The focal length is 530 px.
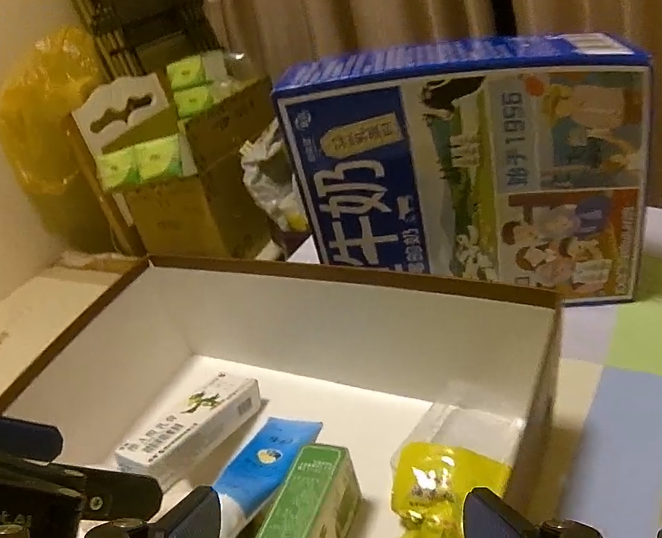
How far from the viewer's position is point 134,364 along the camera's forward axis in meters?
0.430

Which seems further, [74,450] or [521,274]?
[521,274]

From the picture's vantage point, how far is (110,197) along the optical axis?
1.300 metres

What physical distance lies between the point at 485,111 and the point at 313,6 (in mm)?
1358

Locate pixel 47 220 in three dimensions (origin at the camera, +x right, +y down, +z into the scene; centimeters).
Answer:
(-86.1, -17.8, 149.1)

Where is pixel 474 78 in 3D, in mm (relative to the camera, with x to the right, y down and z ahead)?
(96, -133, 347)

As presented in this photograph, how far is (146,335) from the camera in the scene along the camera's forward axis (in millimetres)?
440

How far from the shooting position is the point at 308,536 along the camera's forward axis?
25.7cm

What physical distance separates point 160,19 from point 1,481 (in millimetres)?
1853

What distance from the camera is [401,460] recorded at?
1.028 ft

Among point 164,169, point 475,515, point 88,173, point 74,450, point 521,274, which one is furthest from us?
point 88,173

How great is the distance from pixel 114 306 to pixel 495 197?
1.012 ft

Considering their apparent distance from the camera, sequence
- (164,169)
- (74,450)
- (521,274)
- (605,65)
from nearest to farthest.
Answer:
(605,65) → (74,450) → (521,274) → (164,169)

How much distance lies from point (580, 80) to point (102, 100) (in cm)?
128.9

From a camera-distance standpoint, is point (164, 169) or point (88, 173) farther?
point (88, 173)

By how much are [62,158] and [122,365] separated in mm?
1154

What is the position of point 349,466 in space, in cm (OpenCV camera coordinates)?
(1.1, 11.5, 30.2)

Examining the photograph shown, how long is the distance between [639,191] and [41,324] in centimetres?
131.3

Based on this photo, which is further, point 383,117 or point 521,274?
point 521,274

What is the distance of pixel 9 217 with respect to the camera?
4.541ft

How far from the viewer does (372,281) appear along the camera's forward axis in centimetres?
34.6

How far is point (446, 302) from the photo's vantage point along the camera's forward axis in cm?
32.9

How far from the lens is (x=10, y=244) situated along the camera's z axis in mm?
1400
